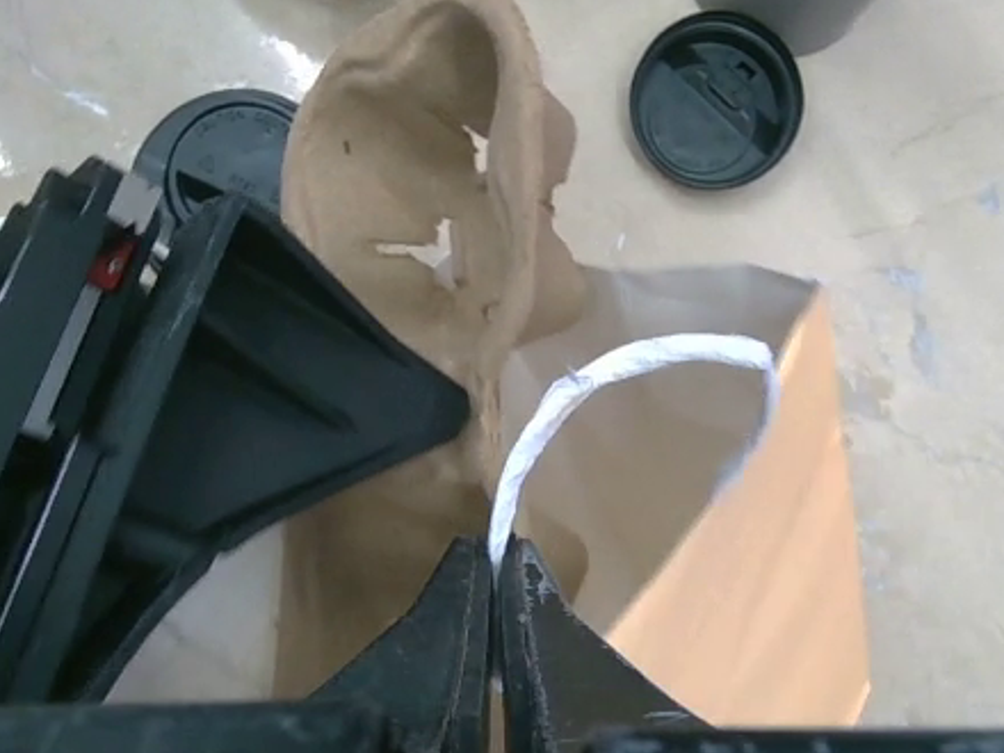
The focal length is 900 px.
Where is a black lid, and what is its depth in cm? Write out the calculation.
Pixel: (719, 85)
Endpoints: (716, 12), (716, 188)
Apparent size = 188 - 12 = 176 px
True size: about 9.1 cm
Depth = focal length * true size / apparent size = 900 * 9.1 / 176 = 46.5 cm
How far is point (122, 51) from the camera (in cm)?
46.3
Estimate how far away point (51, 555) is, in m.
0.13
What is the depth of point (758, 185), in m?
0.49
